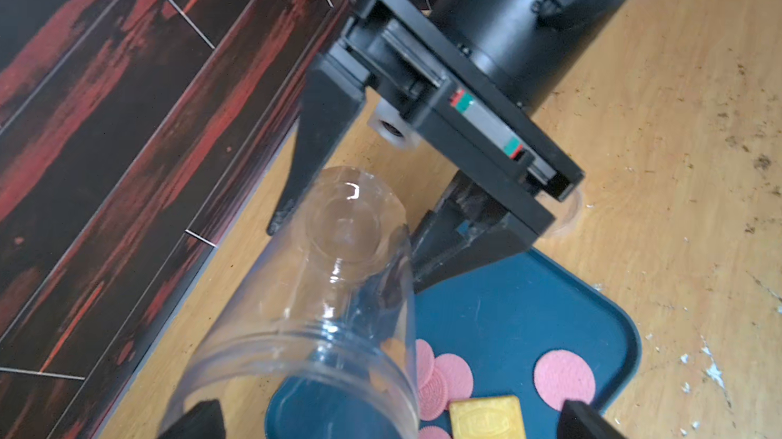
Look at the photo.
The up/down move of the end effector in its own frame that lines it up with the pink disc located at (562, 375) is 134 millimetres down.
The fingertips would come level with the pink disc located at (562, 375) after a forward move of 130 millimetres.
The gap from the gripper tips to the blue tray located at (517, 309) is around 244 millimetres.
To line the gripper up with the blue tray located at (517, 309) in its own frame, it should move 116 millimetres right and 116 millimetres down.
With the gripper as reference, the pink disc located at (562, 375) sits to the right.
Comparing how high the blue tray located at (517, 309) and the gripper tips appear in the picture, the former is higher.
